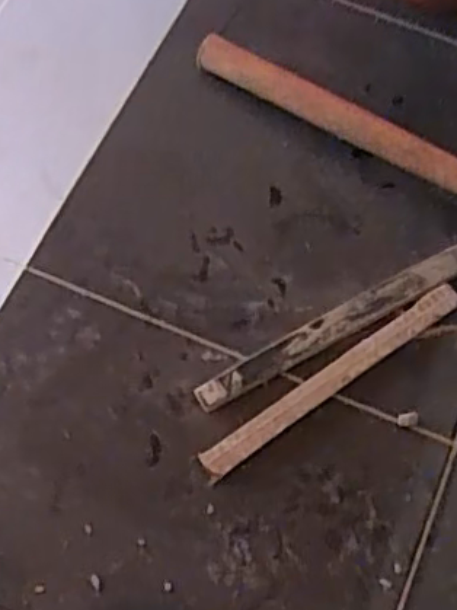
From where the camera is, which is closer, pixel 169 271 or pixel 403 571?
pixel 403 571

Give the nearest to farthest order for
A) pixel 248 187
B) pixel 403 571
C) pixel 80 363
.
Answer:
pixel 403 571 → pixel 80 363 → pixel 248 187

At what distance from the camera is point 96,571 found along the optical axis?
0.458 metres

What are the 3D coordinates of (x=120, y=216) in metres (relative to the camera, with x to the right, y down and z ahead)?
(-0.073, -0.060, 0.562)

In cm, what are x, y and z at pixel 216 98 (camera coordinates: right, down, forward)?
(-0.9, -14.9, 60.2)

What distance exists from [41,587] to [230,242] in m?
0.249

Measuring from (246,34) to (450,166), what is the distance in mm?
191

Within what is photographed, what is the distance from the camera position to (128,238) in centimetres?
55.3

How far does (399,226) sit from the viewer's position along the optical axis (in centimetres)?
54.2

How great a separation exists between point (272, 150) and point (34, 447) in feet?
0.850

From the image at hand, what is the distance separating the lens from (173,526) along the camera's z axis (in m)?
0.470

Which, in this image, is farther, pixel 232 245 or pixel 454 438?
pixel 232 245

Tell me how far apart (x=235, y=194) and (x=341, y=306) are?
111 millimetres

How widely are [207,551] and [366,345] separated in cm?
16.0

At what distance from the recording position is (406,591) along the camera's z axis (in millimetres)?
454

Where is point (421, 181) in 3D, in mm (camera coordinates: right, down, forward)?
(130, -83, 548)

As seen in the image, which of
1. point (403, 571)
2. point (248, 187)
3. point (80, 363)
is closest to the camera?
point (403, 571)

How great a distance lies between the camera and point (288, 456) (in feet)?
1.589

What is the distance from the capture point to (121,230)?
0.556m

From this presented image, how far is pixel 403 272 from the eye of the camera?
53.4 centimetres

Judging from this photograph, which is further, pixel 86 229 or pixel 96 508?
pixel 86 229

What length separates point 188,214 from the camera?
1.843 ft

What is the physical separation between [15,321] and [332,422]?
20.9 centimetres
